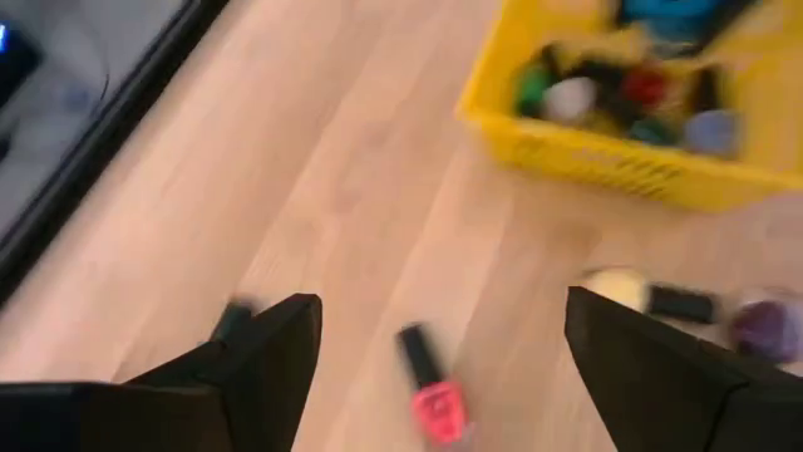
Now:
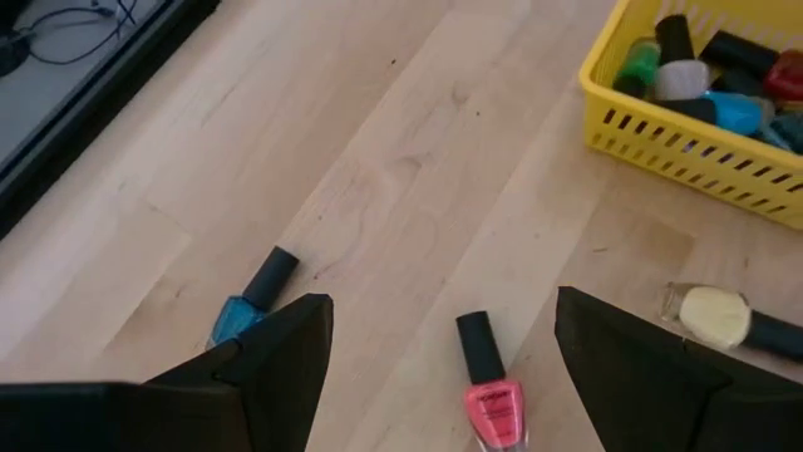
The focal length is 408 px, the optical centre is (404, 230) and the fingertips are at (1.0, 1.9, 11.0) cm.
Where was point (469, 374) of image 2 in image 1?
[415, 381]
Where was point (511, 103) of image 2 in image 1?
[426, 136]
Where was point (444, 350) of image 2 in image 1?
[390, 367]
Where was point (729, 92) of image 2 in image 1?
[607, 102]
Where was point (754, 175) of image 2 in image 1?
[638, 170]
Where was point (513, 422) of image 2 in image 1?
[456, 418]
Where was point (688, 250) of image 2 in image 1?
[592, 240]
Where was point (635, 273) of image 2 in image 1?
[549, 266]
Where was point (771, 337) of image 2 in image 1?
[667, 303]
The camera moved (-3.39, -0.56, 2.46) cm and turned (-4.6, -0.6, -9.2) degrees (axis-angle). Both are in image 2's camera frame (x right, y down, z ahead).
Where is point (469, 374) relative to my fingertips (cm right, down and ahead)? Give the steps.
Match in image 1: (415, 381)
Lens distortion: small
Corrected for the turn = (415, 381) rotated by (4.6, 0.6, 9.2) degrees = (398, 345)
Shift in x = 398 - 469 = -71 px
Pixels from centre = 398 - 404 = -6 px
Depth = (focal length * move right - pixels from centre * move ahead) / shift = (408 * (-3.39) - (-6) * 2.46) / (-71) = (-1383.12 - (-14.76)) / (-71) = -1368.36 / (-71) = 19.3 cm
Right of the camera = (x - centre x) * depth / focal length = (469 - 404) * 19.3 / 408 = 3.1 cm
Down from the camera = (y - centre y) * depth / focal length = (374 - 230) * 19.3 / 408 = 6.8 cm
From the fingertips = (right, down, depth) - fingertips = (3.1, 6.8, 19.3) - (1.0, 1.9, 11.0) = (2.1, 4.9, 8.3) cm
Would closing now pinch that exact spot? no
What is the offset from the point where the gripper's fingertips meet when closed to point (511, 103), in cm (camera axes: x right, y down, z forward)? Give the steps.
Match in image 1: (426, 136)
Lens distortion: small
Corrected for the turn = (426, 136) rotated by (4.6, 0.6, 9.2) degrees = (449, 106)
Shift in x = 449 - 511 = -62 px
Pixels from centre = 449 - 404 = 45 px
Depth = (focal length * move right - pixels from centre * move ahead) / shift = (408 * (-3.39) - 45 * 2.46) / (-62) = (-1383.12 - 110.7) / (-62) = -1493.82 / (-62) = 24.1 cm
Right of the camera = (x - centre x) * depth / focal length = (511 - 404) * 24.1 / 408 = 6.3 cm
Down from the camera = (y - centre y) * depth / focal length = (103 - 230) * 24.1 / 408 = -7.5 cm
From the fingertips = (right, down, depth) - fingertips = (6.3, -7.5, 24.1) - (1.0, 1.9, 11.0) = (5.3, -9.4, 13.1) cm
Would closing now pinch that exact spot? no
